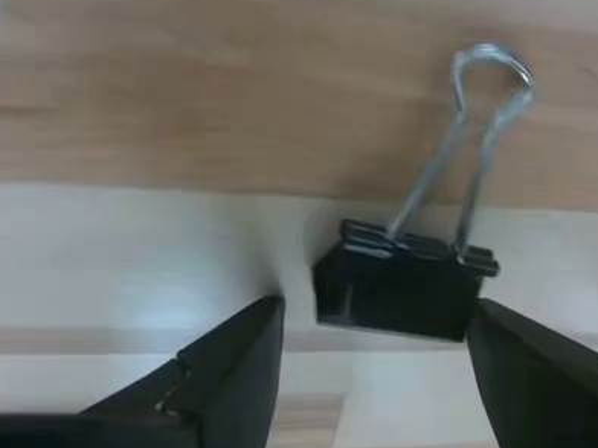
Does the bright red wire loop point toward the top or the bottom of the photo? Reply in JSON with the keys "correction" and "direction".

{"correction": "The wire loop is silver, not bright red.", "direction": "top"}

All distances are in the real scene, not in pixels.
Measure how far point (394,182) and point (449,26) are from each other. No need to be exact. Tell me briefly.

About 1 in apart.

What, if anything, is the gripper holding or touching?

The gripper's right finger appears to be against a black binder clip, but there is a gap at the left finger, so it doesn't look firmly held.

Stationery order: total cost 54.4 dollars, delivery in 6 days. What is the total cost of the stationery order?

54.4 dollars

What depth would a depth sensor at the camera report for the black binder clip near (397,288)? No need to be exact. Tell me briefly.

Somewhere near 4 in.

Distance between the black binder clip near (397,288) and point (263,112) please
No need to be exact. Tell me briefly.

~2 in

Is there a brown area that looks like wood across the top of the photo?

Yes, a brown area that looks like wood runs across the top.

